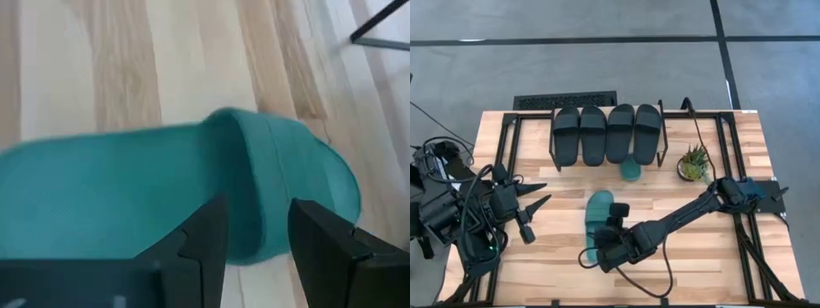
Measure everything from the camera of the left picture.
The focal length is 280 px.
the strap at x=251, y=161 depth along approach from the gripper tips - 54 millimetres
